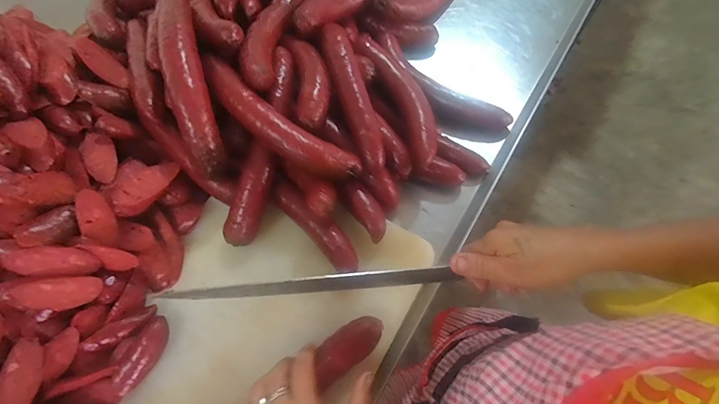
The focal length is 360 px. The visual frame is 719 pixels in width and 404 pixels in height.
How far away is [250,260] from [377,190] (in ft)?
0.59

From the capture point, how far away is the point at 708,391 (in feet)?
0.59

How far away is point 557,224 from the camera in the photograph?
1.35 meters

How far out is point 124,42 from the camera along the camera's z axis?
1.761 feet

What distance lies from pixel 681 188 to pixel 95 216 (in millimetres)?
1883

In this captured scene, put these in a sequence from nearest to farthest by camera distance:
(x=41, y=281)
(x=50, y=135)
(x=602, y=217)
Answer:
(x=41, y=281)
(x=50, y=135)
(x=602, y=217)

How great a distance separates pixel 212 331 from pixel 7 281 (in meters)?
0.20

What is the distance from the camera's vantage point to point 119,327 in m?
0.40

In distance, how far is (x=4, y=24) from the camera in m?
0.47

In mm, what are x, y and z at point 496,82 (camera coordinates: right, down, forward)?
(247, -216, 649)

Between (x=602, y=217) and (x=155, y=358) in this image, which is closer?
(x=155, y=358)

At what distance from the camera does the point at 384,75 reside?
0.50 metres

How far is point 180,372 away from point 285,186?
236mm

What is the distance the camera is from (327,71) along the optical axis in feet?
1.47

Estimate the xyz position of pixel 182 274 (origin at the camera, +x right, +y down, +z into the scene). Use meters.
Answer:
(-0.216, 0.089, 0.439)

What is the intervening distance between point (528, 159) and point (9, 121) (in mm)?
1501

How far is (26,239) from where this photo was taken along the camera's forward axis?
1.171 feet

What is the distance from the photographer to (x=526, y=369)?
0.27 metres

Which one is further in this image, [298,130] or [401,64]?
[401,64]

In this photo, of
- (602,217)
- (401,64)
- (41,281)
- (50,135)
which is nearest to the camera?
(41,281)

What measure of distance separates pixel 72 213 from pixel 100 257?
55mm

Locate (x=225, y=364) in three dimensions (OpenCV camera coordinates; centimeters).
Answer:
(-14.8, 18.0, 39.7)

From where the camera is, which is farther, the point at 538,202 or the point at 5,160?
the point at 538,202
